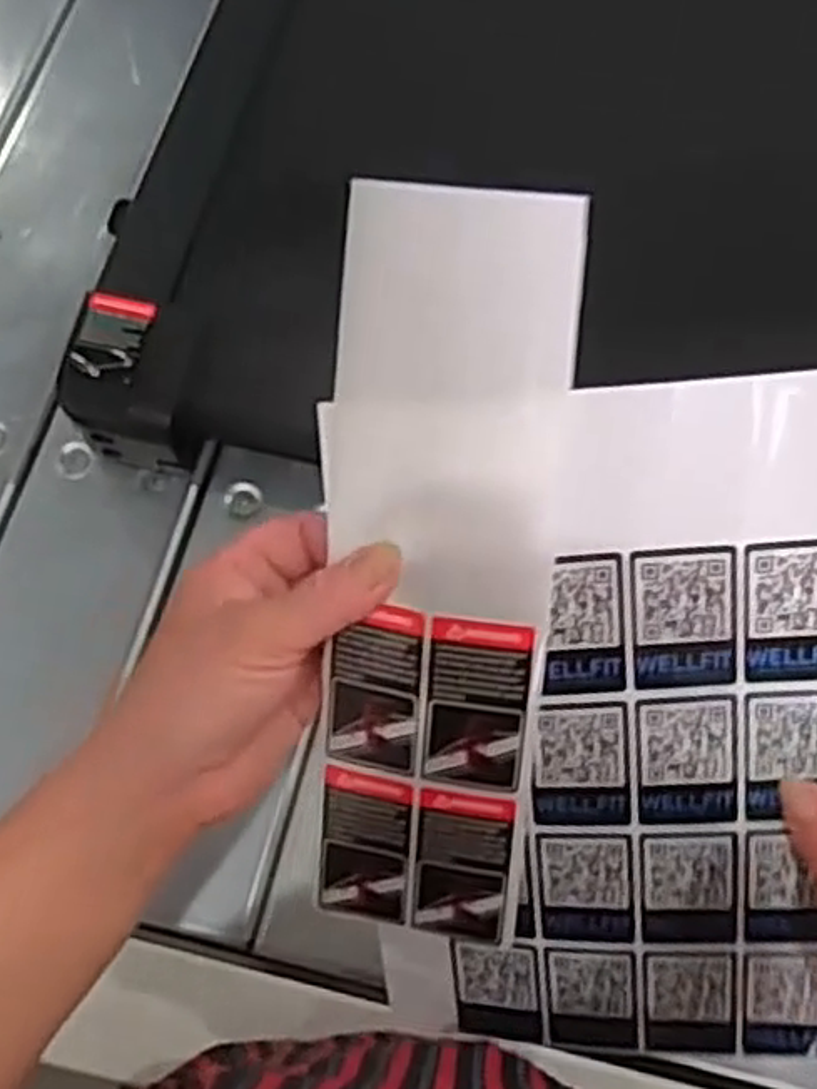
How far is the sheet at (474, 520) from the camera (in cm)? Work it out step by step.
Endpoints: (469, 188), (382, 920)
Actual size ≈ 24.8 cm
Size in pixels = sqrt((469 - 382)^2 + (920 - 188)^2) = 737 px
Focal length ≈ 1070 px
Depth = focal length * actual size / size in pixels = 1070 * 24.8 / 737 = 36.0 cm
